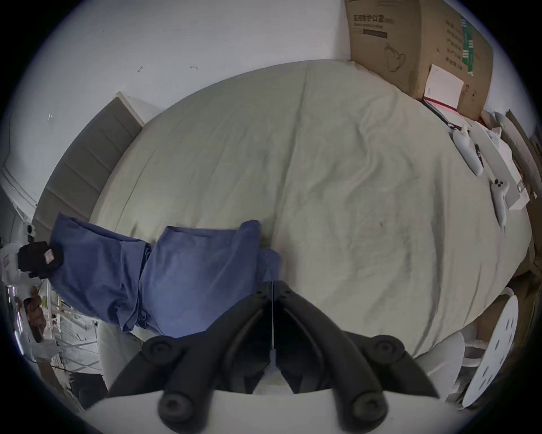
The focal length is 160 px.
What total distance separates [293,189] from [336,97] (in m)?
0.318

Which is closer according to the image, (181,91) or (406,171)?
(406,171)

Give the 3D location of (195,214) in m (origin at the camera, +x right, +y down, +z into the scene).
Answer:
(-0.124, -0.004, 0.246)

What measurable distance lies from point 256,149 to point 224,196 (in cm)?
10.9

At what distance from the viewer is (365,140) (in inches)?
9.23

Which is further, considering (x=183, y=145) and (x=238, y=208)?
(x=183, y=145)

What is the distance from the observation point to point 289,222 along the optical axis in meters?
0.202

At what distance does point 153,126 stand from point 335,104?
92.7cm

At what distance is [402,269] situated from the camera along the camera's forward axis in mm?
142

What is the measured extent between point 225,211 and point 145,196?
0.269m

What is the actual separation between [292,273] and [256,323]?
0.373 ft

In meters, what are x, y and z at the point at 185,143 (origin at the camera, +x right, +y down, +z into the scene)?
(-0.239, -0.207, 0.378)

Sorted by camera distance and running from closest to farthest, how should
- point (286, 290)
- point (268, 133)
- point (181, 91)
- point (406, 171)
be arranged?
point (286, 290), point (406, 171), point (268, 133), point (181, 91)

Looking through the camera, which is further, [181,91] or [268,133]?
[181,91]

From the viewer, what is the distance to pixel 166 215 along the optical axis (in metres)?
0.267

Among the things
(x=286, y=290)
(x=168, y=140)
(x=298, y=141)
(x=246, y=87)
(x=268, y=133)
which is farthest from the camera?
(x=246, y=87)

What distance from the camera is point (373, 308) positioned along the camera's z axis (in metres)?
0.134

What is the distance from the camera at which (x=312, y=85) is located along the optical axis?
0.383 metres

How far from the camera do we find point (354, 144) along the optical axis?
23.6 centimetres

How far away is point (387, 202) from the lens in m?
0.181

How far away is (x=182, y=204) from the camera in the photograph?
266mm

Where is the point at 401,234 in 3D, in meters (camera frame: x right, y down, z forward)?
(0.165, 0.022, 0.159)

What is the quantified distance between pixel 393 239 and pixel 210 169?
0.318 metres
